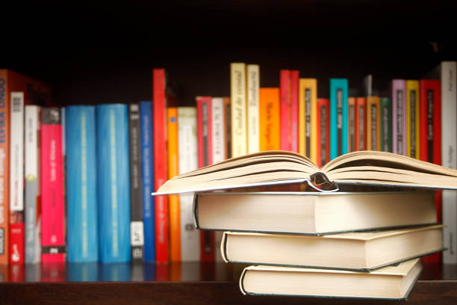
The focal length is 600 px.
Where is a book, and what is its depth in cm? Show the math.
Position in the image: (312, 211)
Edges: (196, 211), (435, 211)
Size in pixels = 435 - 196 = 239 px
Actual size ≈ 23.6 cm
Distance from the camera = focal length * actual size / size in pixels = 600 * 23.6 / 239 = 59.2 cm
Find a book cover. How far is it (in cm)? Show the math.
Position in the image: (160, 163)
Edges: (158, 69), (161, 260)
Size in pixels = sqrt((161 - 158)^2 + (260 - 69)^2) = 191 px
Actual size ≈ 22.9 cm
Distance from the camera = focal length * actual size / size in pixels = 600 * 22.9 / 191 = 71.9 cm
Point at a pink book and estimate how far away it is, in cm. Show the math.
Position in the image: (51, 188)
Edges: (50, 108), (53, 260)
Size in pixels = sqrt((53 - 50)^2 + (260 - 108)^2) = 152 px
Actual size ≈ 18.6 cm
Distance from the camera = focal length * actual size / size in pixels = 600 * 18.6 / 152 = 73.4 cm
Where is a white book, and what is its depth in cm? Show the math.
Position in the image: (31, 182)
Edges: (31, 105), (33, 262)
Size in pixels = sqrt((33 - 31)^2 + (262 - 105)^2) = 157 px
Actual size ≈ 19.1 cm
Distance from the camera = focal length * actual size / size in pixels = 600 * 19.1 / 157 = 73.0 cm
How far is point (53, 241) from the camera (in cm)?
73.1
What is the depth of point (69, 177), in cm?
73.2
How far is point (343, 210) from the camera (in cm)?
57.6
